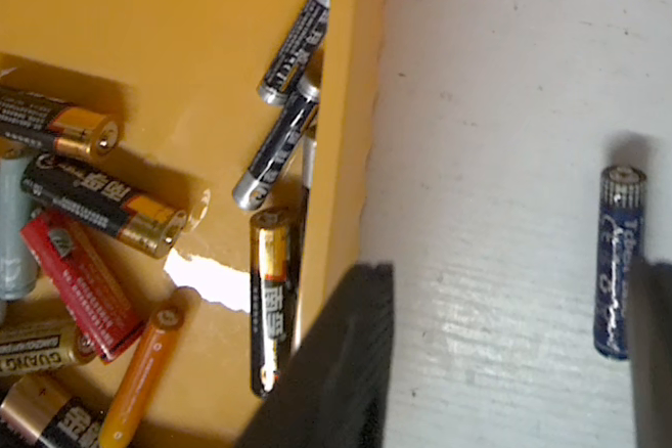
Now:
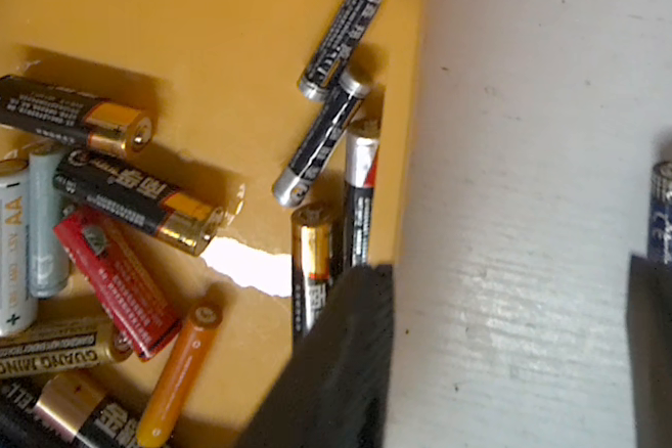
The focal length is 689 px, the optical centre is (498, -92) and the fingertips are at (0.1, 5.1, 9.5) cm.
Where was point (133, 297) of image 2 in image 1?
[97, 299]
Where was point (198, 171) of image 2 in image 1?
[162, 175]
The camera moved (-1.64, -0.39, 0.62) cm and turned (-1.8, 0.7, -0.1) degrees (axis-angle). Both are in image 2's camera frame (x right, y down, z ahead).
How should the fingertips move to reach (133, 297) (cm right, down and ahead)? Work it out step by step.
Match in image 1: (97, 299)
Lens distortion: small
Without the rotation = (97, 299) rotated by (1.8, -0.7, 0.1) degrees = (92, 273)
Parallax in x = 92 - 133 = -41 px
Pixels from centre = 92 - 498 = -406 px
Depth = (focal length * move right - pixels from centre * move ahead) / parallax = (689 * (-1.64) - (-406) * 0.62) / (-41) = (-1129.96 - (-251.72)) / (-41) = -878.24 / (-41) = 21.4 cm
Right of the camera ≈ -11.4 cm
Down from the camera ≈ 11.3 cm
From the fingertips = (right, down, depth) - fingertips = (-11.4, 11.3, 21.4) - (0.1, 5.1, 9.5) = (-11.5, 6.2, 11.9) cm
If I closed now, would that point be between the fingertips? no
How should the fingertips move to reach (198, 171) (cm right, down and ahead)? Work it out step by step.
Match in image 1: (162, 175)
Lens distortion: small
Without the rotation = (162, 175) rotated by (1.8, -0.7, 0.1) degrees = (155, 151)
Parallax in x = 155 - 198 = -43 px
Pixels from centre = 155 - 498 = -343 px
Depth = (focal length * move right - pixels from centre * move ahead) / parallax = (689 * (-1.64) - (-343) * 0.62) / (-43) = (-1129.96 - (-212.66)) / (-43) = -917.3 / (-43) = 21.3 cm
Right of the camera ≈ -9.3 cm
Down from the camera ≈ 7.6 cm
From the fingertips = (right, down, depth) - fingertips = (-9.3, 7.6, 21.3) - (0.1, 5.1, 9.5) = (-9.4, 2.5, 11.8) cm
If I closed now, would that point be between the fingertips? no
